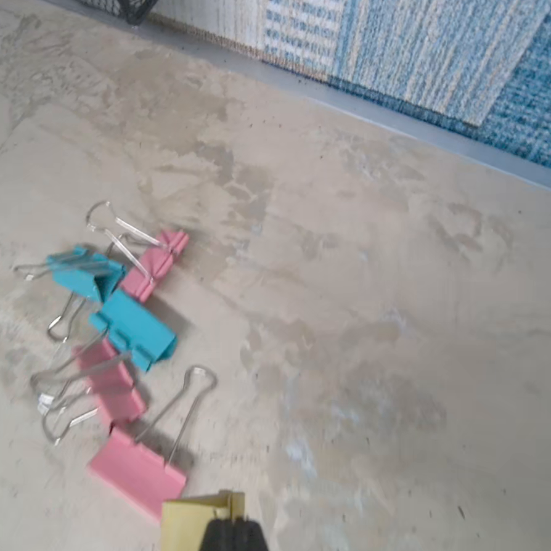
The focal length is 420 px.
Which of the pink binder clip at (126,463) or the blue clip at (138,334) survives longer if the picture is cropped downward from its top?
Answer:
The pink binder clip
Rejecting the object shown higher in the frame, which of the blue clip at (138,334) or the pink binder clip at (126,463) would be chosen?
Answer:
The pink binder clip
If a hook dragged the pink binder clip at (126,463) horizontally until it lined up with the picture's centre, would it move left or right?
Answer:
Right
